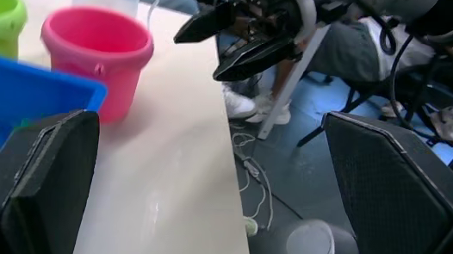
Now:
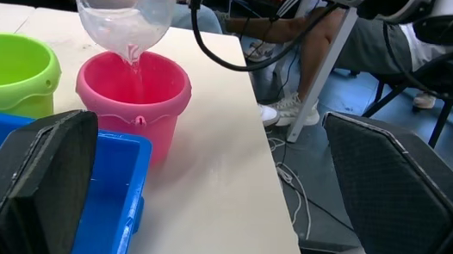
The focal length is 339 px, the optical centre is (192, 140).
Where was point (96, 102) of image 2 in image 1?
[58, 45]
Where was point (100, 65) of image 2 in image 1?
[67, 17]
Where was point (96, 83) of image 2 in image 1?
[61, 33]
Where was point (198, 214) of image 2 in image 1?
[150, 170]
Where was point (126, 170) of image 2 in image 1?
hidden
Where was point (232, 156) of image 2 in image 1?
[191, 123]
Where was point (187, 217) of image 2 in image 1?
[139, 171]
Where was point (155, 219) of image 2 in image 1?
[107, 168]
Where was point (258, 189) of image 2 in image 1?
[212, 155]
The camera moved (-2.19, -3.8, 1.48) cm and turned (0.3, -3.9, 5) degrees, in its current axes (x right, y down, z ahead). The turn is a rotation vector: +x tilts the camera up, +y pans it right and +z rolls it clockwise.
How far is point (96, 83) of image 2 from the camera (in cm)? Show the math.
In image 1: (61, 33)
Lens distortion: small
With the camera's turn undone = (61, 33) rotated by (-0.3, 3.9, -5) degrees = (79, 48)
Parallax in y = 48 - 83 = -35 px
Pixels from centre = 48 - 140 = -92 px
Depth = (focal length * move down - pixels from centre * move ahead) / parallax = (339 * (-3.8) - (-92) * 1.48) / (-35) = (-1288.2 - (-136.16)) / (-35) = -1152.04 / (-35) = 32.9 cm
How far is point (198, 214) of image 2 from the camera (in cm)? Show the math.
In image 1: (150, 170)
Lens distortion: small
With the camera's turn undone = (150, 170) rotated by (-0.3, 3.9, -5) degrees = (176, 174)
Parallax in y = 174 - 214 = -40 px
Pixels from centre = 174 - 140 = 34 px
Depth = (focal length * move down - pixels from centre * move ahead) / parallax = (339 * (-3.8) - 34 * 1.48) / (-40) = (-1288.2 - 50.32) / (-40) = -1338.52 / (-40) = 33.5 cm
